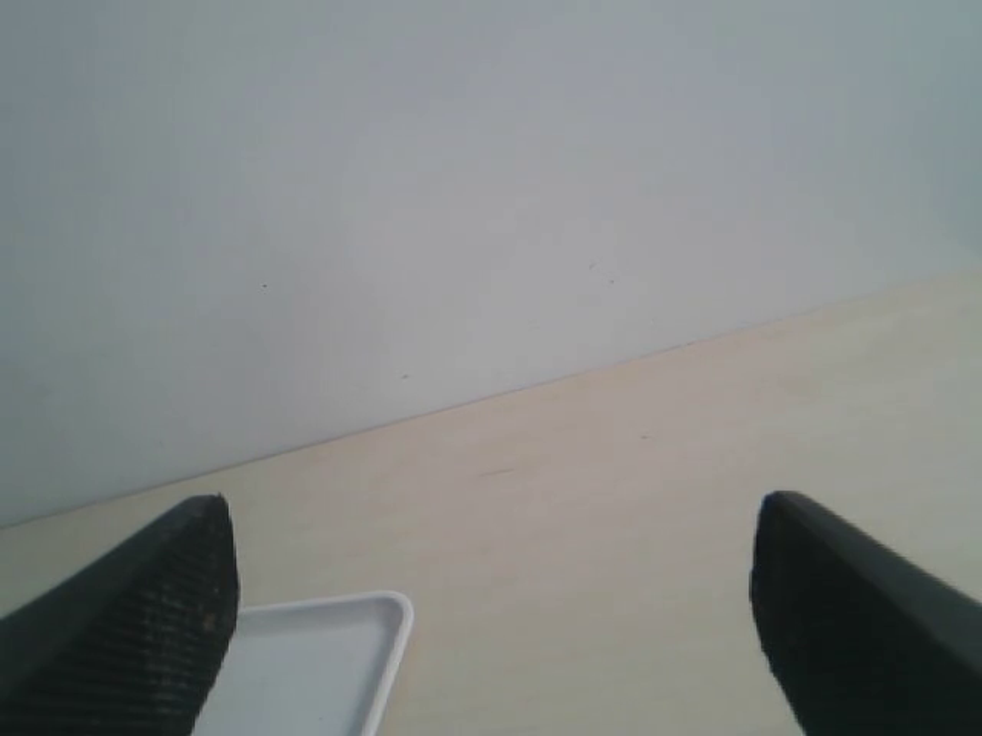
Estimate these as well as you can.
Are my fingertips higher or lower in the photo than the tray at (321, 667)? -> higher
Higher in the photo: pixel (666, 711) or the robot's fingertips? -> the robot's fingertips
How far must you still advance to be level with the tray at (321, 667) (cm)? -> 25.2
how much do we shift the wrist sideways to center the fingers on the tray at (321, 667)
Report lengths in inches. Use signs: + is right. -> -3.8
